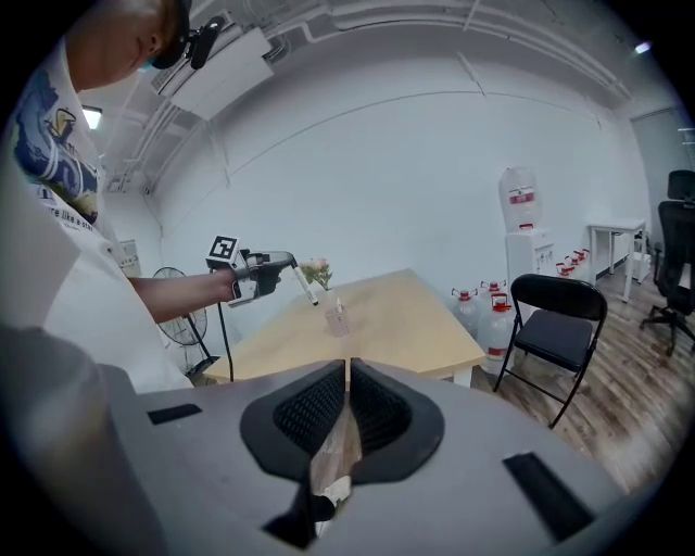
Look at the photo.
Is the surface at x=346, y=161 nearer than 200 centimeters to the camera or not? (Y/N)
Y
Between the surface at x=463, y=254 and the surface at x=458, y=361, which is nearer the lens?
the surface at x=458, y=361
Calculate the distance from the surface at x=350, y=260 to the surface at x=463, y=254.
91.4 centimeters
